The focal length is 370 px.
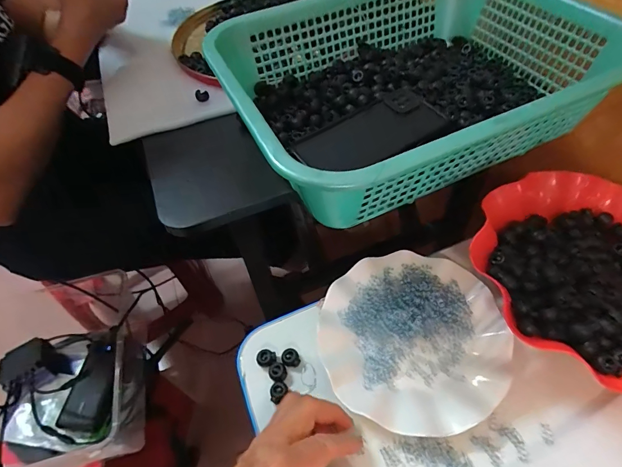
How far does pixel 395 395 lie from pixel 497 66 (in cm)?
41.1

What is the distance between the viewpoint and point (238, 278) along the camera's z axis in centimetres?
119.6

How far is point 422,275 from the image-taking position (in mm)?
406

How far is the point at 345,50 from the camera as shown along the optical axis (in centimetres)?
49.3

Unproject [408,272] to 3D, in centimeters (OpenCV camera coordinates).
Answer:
(10.9, 4.3, 41.2)

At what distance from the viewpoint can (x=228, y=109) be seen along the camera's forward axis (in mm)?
487

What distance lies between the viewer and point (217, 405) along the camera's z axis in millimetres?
1055

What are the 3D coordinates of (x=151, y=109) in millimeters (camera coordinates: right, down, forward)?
(-237, -183, 548)

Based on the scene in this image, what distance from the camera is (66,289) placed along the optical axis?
80.1 centimetres

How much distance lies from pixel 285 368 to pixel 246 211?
0.543ft

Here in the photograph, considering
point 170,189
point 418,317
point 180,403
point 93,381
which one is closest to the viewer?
point 418,317

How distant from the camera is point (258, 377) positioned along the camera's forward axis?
377mm

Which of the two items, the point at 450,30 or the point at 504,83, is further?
the point at 450,30

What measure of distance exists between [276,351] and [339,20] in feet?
1.325

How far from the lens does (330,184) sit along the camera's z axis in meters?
0.260

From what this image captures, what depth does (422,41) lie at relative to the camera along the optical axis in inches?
20.65

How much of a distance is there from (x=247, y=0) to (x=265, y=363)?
0.621 metres

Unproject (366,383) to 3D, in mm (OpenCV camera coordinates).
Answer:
(53, 143, 352)

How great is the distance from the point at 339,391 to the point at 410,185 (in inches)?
7.85

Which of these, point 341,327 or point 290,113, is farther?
point 290,113

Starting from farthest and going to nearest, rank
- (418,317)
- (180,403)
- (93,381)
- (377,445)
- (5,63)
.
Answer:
(180,403) → (93,381) → (5,63) → (418,317) → (377,445)

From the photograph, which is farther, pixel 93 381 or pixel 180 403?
pixel 180 403

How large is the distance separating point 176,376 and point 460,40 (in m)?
1.042
